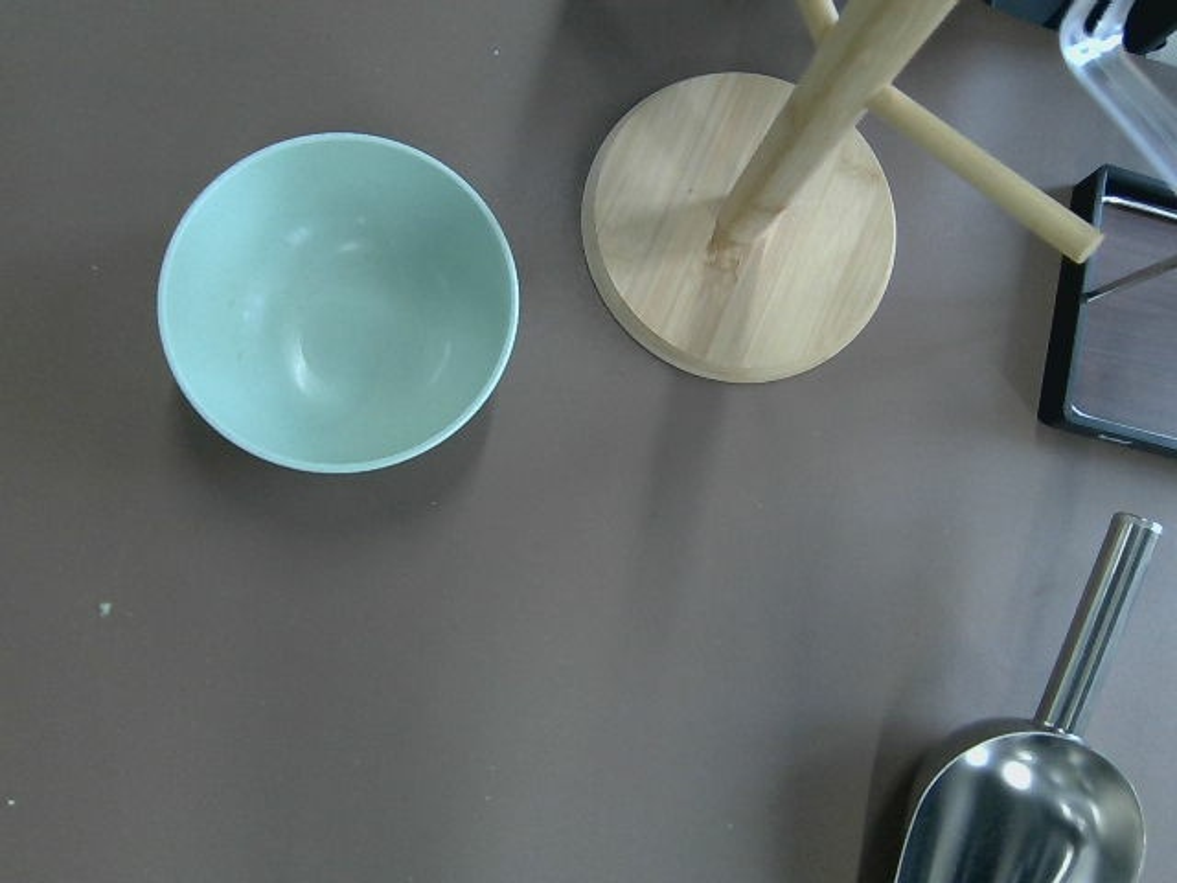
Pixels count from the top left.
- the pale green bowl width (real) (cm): 13.5
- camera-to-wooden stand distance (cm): 37.8
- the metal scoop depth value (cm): 34.8
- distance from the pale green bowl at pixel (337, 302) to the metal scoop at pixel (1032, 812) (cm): 36.1
